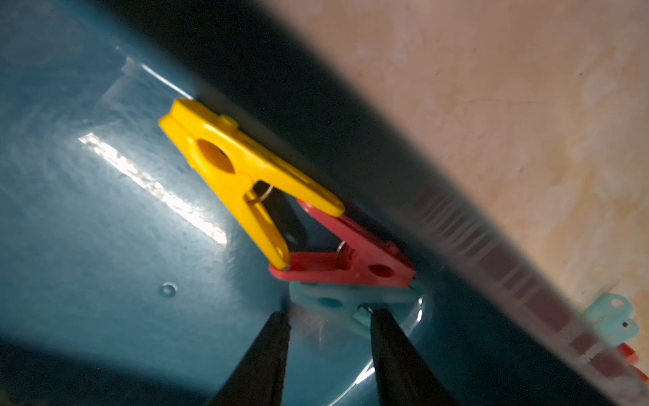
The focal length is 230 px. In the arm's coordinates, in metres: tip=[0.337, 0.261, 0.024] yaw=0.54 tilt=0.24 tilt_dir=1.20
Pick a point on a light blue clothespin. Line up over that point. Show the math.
Light blue clothespin: at (336, 301)
Going straight down, the gripper lands at: (324, 317)
Error right in the picture ≈ 0.005 m
Error up in the picture ≈ 0.009 m
Picture right, in the arm's axes = (cos(yaw), sin(yaw)) = (cos(0.54), sin(0.54)) = (0.858, 0.514)
Picture up, in the arm's axes = (-sin(yaw), cos(yaw)) = (-0.514, 0.858)
Move = error right · picture right + error up · picture up = 0.005 · (0.858, 0.514) + 0.009 · (-0.514, 0.858) = (0.000, 0.010) m
Goal = tip + move = (0.337, 0.261) + (0.000, 0.010) = (0.337, 0.271) m
Distance to move = √(0.000² + 0.010²) = 0.010 m
Lined up to begin with (within 0.02 m)? 0.010 < 0.02, so yes
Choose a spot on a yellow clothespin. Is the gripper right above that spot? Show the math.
Yellow clothespin: at (242, 175)
Going straight down, the gripper lands at: (324, 317)
Error right in the picture ≈ -0.026 m
Error up in the picture ≈ 0.063 m
Picture right, in the arm's axes = (cos(yaw), sin(yaw)) = (cos(0.54), sin(0.54)) = (0.858, 0.514)
Picture up, in the arm's axes = (-sin(yaw), cos(yaw)) = (-0.514, 0.858)
Move = error right · picture right + error up · picture up = -0.026 · (0.858, 0.514) + 0.063 · (-0.514, 0.858) = (-0.055, 0.041) m
Goal = tip + move = (0.337, 0.261) + (-0.055, 0.041) = (0.282, 0.302) m
Distance to move = √((-0.055)² + 0.041²) = 0.069 m
Lined up (within 0.02 m)? 0.069 ≥ 0.02, so no
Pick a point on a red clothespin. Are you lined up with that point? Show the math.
Red clothespin: at (350, 260)
Going straight down, the gripper lands at: (324, 317)
Error right in the picture ≈ 0.009 m
Error up in the picture ≈ 0.029 m
Picture right, in the arm's axes = (cos(yaw), sin(yaw)) = (cos(0.54), sin(0.54)) = (0.858, 0.514)
Picture up, in the arm's axes = (-sin(yaw), cos(yaw)) = (-0.514, 0.858)
Move = error right · picture right + error up · picture up = 0.009 · (0.858, 0.514) + 0.029 · (-0.514, 0.858) = (-0.007, 0.030) m
Goal = tip + move = (0.337, 0.261) + (-0.007, 0.030) = (0.330, 0.291) m
Distance to move = √((-0.007)² + 0.030²) = 0.031 m
Lined up (within 0.02 m)? 0.031 ≥ 0.02, so no
